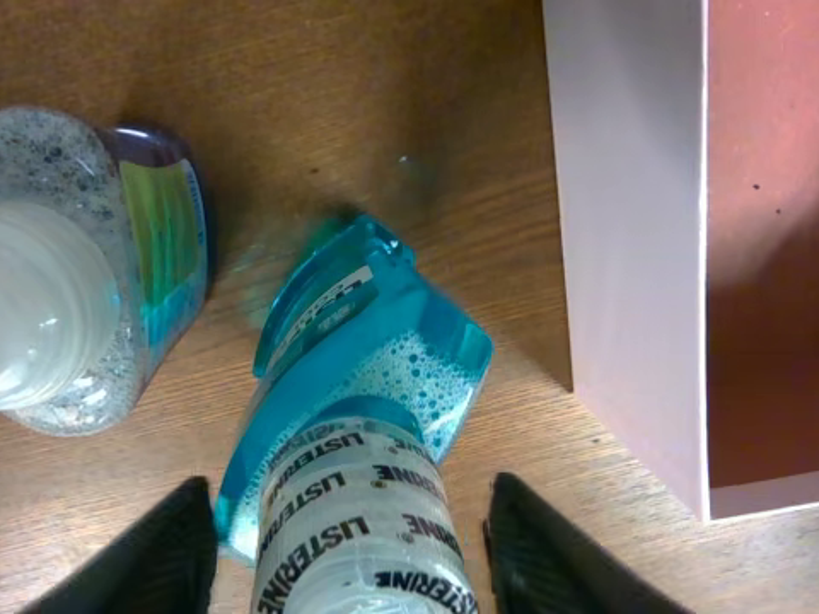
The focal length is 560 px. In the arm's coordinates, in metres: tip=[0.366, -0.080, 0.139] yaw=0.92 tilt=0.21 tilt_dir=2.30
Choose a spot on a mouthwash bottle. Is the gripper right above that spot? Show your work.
Mouthwash bottle: pixel (376, 352)
Going straight down, the gripper lands at: (341, 300)
Offset right in the image: about 0.005 m
Offset up in the image: about 0.019 m, after correcting for the viewing angle (in raw pixels, the point is below the landing spot)
Image right, in the arm's axes = (cos(yaw), sin(yaw)) = (cos(0.92), sin(0.92)) = (0.606, 0.796)
Image up, in the arm's axes = (-sin(yaw), cos(yaw)) = (-0.796, 0.606)
Move = offset right * image right + offset up * image up = 0.005 * (0.606, 0.796) + 0.019 * (-0.796, 0.606) = (-0.012, 0.015) m
Goal = tip + move = (0.366, -0.080) + (-0.012, 0.015) = (0.354, -0.065) m
Distance to move = sqrt((-0.012)^2 + 0.015^2) = 0.019 m
Lined up (within 0.02 m)? 0.019 < 0.02, so yes
